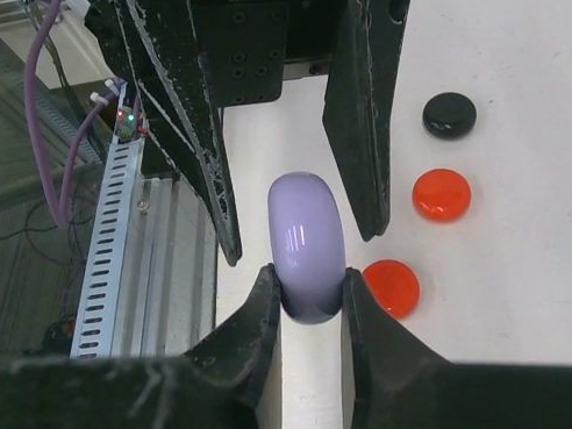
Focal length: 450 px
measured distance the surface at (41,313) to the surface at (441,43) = 48.6 in
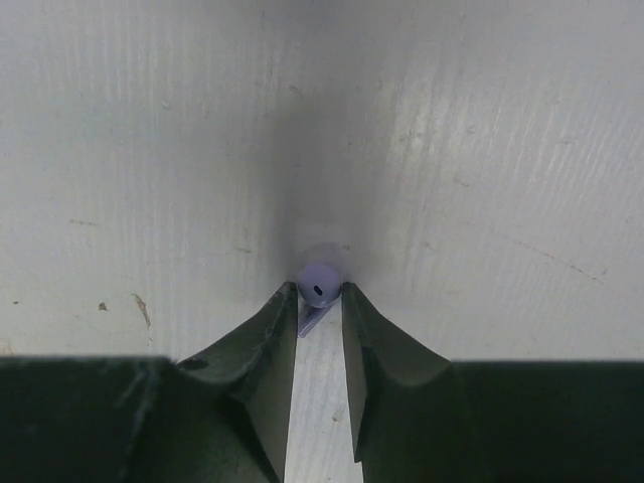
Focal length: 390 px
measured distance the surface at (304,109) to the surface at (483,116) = 2.3 in
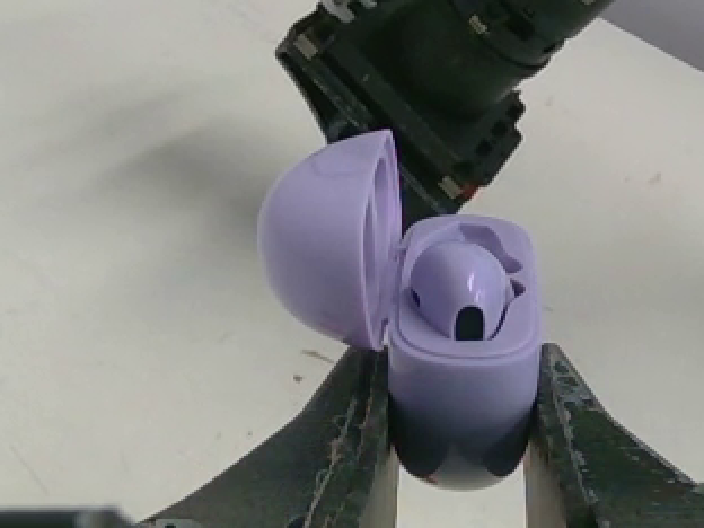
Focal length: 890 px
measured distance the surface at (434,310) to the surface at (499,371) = 0.5 in
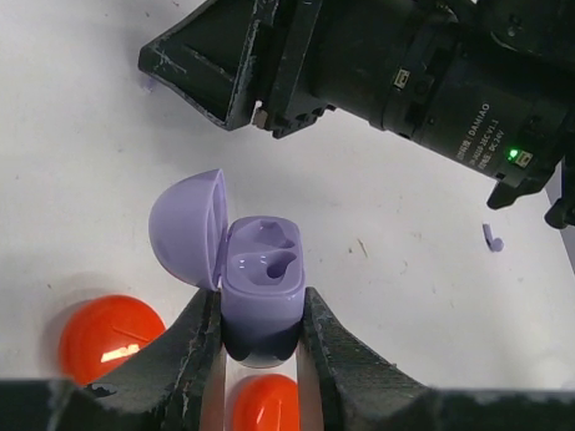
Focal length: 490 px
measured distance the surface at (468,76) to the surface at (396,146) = 10.5 in
